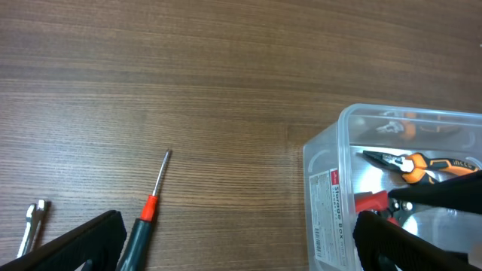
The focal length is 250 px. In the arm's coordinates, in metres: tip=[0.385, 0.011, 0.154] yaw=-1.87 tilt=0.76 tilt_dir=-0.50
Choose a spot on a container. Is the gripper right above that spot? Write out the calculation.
Container: at (437, 132)
Where the gripper would land: (209, 212)
Offset right in the image ~ 0.239 m
Offset up in the image ~ 0.085 m
Image right, in the arm's axes = (cos(yaw), sin(yaw)) = (cos(-1.87), sin(-1.87)) = (-0.295, -0.956)
Image up, in the arm's axes = (-sin(yaw), cos(yaw)) = (0.956, -0.295)
Move = offset right * image right + offset up * image up = 0.239 * (-0.295, -0.956) + 0.085 * (0.956, -0.295) = (0.011, -0.254) m
Goal = tip + move = (0.385, 0.011) + (0.011, -0.254) = (0.396, -0.243) m
Length of the move = sqrt(0.011**2 + (-0.254)**2) = 0.254 m
Lined up (within 0.02 m)? 0.254 >= 0.02, so no
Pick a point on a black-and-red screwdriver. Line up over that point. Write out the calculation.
Black-and-red screwdriver: at (132, 260)
Where the gripper would land: (209, 212)
Offset right in the image ~ -0.067 m
Offset up in the image ~ -0.042 m
Image right, in the arm's axes = (cos(yaw), sin(yaw)) = (cos(-1.87), sin(-1.87)) = (-0.295, -0.956)
Image up, in the arm's axes = (-sin(yaw), cos(yaw)) = (0.956, -0.295)
Move = offset right * image right + offset up * image up = -0.067 * (-0.295, -0.956) + (-0.042) * (0.956, -0.295) = (-0.020, 0.076) m
Goal = tip + move = (0.385, 0.011) + (-0.020, 0.076) = (0.365, 0.087) m
Length of the move = sqrt((-0.020)**2 + 0.076**2) = 0.079 m
Lined up already (within 0.02 m)? 0.079 >= 0.02, so no
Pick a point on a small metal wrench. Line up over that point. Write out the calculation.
Small metal wrench: at (38, 210)
Where the gripper would land: (209, 212)
Offset right in the image ~ -0.157 m
Offset up in the image ~ 0.000 m
Image right, in the arm's axes = (cos(yaw), sin(yaw)) = (cos(-1.87), sin(-1.87)) = (-0.295, -0.956)
Image up, in the arm's axes = (-sin(yaw), cos(yaw)) = (0.956, -0.295)
Move = offset right * image right + offset up * image up = -0.157 * (-0.295, -0.956) + 0.000 * (0.956, -0.295) = (0.046, 0.150) m
Goal = tip + move = (0.385, 0.011) + (0.046, 0.150) = (0.431, 0.161) m
Length of the move = sqrt(0.046**2 + 0.150**2) = 0.157 m
Lined up already (within 0.02 m)? 0.157 >= 0.02, so no
